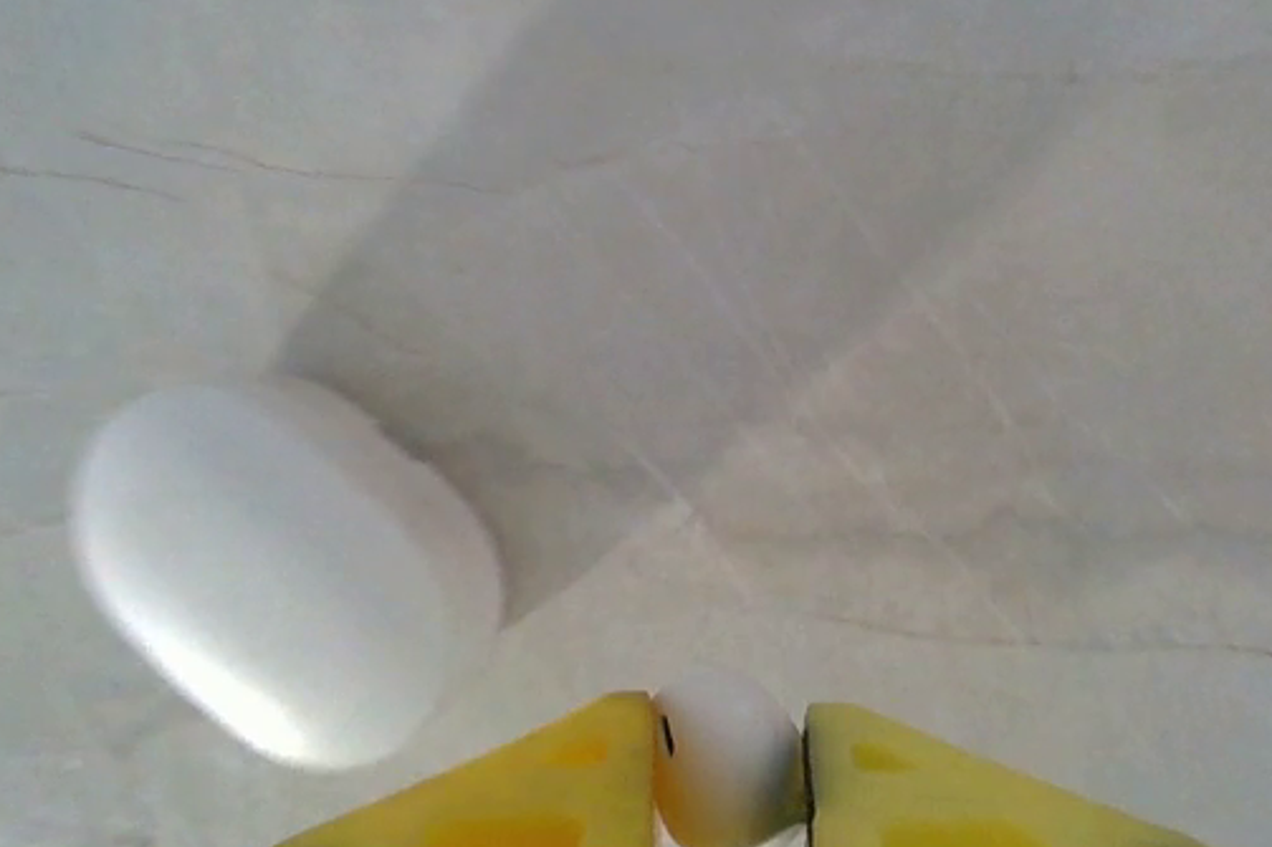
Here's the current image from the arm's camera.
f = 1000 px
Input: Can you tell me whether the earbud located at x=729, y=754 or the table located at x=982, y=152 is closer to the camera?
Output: The earbud.
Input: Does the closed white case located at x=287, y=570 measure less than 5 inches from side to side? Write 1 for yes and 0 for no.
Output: 1
